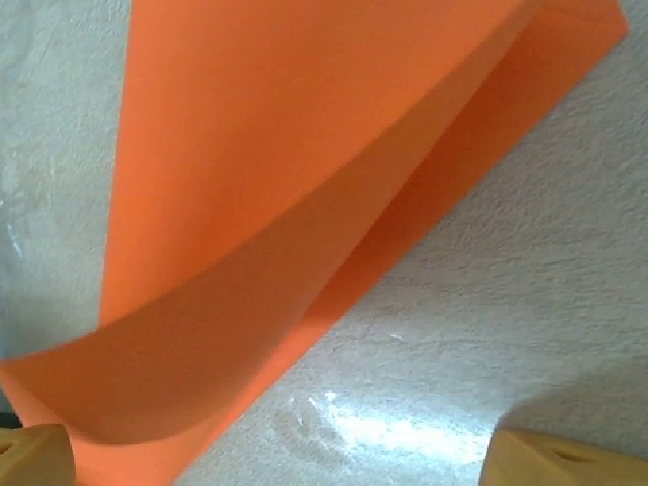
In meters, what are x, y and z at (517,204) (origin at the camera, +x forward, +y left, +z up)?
(0.083, -0.029, 0.006)

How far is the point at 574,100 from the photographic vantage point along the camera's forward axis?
76 mm

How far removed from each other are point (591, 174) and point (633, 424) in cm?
3.8

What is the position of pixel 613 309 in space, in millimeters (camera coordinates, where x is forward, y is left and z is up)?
(80, -42, -10)

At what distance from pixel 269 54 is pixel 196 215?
3.5 cm

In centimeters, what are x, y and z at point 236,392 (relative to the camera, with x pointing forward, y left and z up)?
(9.9, 1.7, -2.8)

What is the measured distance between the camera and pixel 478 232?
86 millimetres

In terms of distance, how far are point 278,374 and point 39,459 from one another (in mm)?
47

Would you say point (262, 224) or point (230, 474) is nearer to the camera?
point (262, 224)

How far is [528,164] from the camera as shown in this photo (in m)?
0.081

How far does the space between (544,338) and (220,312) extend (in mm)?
51

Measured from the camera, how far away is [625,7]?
72 mm

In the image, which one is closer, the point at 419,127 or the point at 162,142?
the point at 419,127

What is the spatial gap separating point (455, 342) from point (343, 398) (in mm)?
27

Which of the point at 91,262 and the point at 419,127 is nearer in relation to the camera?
the point at 419,127

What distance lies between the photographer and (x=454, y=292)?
0.295ft

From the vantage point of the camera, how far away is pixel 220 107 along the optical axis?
9.9cm

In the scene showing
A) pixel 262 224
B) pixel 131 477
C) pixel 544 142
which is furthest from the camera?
pixel 131 477

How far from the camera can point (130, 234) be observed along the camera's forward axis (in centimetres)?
11.9

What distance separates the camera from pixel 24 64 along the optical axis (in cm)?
12.5

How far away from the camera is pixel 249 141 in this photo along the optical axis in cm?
9.8

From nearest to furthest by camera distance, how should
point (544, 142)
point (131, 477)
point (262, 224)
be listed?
point (544, 142), point (262, 224), point (131, 477)

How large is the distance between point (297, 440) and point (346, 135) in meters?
0.065
